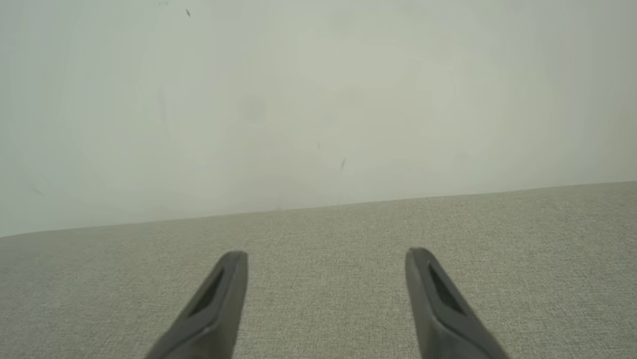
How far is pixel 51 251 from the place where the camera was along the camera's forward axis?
48.0 centimetres

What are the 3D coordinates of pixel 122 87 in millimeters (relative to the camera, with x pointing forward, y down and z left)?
(625, -137, 293)

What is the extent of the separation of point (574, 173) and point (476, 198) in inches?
9.12

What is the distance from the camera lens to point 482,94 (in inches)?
21.39

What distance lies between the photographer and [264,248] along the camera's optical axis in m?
0.394

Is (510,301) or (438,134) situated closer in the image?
(510,301)

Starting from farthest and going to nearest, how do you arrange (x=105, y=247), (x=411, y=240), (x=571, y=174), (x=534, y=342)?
(x=571, y=174) → (x=105, y=247) → (x=411, y=240) → (x=534, y=342)

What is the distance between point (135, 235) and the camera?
484mm

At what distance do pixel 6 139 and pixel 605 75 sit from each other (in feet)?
3.015

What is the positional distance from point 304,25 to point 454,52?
0.201 metres

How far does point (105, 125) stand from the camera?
0.653m

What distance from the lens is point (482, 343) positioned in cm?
7.3

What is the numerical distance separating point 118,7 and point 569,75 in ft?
2.023

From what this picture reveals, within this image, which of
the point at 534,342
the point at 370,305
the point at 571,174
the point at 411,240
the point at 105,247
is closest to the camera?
the point at 534,342

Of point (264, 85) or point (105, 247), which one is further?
point (264, 85)

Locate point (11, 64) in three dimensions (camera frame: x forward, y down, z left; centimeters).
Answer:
(64.2, -17.6, 47.1)

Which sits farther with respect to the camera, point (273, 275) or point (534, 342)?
point (273, 275)

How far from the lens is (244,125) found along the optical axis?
0.616 m

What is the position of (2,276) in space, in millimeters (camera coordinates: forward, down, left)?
(434, 105, 343)

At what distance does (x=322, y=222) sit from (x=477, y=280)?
0.186 m

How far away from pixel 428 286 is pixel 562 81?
545 mm

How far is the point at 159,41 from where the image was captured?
59.1cm

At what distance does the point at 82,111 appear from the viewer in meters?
0.651
